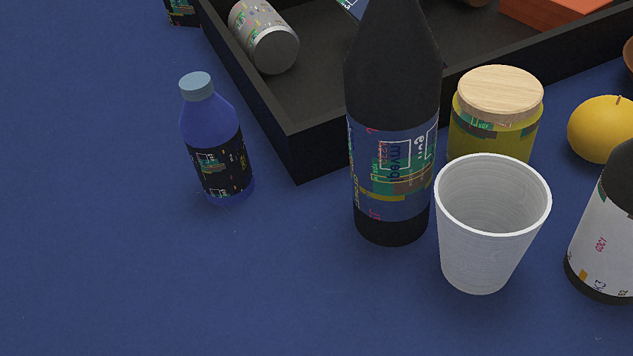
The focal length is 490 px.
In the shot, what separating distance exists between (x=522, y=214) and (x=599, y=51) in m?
0.34

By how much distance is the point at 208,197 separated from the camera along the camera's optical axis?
0.55 meters

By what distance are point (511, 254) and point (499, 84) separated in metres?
0.18

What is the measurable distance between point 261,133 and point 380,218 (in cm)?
23.2

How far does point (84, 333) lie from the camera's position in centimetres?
45.2

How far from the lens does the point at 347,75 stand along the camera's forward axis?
14.46 inches

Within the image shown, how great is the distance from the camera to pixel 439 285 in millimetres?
449

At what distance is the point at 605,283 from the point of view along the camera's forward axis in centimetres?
40.3

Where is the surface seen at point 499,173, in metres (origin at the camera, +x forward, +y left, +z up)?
(0.419, -0.156, 0.004)

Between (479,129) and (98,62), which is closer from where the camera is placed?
(479,129)

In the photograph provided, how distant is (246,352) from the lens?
0.42 metres

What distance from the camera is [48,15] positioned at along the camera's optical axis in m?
0.92

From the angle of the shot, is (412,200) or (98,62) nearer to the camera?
(412,200)

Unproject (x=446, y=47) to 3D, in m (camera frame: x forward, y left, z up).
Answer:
(0.708, -0.186, 0.187)

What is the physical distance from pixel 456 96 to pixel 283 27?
10.64 inches

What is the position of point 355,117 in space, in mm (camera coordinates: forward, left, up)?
(387, -30, 47)

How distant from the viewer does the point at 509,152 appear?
484 mm

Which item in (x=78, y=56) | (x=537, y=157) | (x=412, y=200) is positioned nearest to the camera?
(x=412, y=200)

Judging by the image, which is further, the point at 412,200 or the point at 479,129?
the point at 479,129

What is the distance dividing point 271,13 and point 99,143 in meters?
0.29

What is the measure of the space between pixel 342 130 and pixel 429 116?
0.525ft

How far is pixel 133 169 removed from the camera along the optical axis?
602 millimetres

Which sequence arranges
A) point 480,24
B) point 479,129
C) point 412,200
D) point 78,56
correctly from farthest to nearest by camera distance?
point 78,56, point 480,24, point 479,129, point 412,200
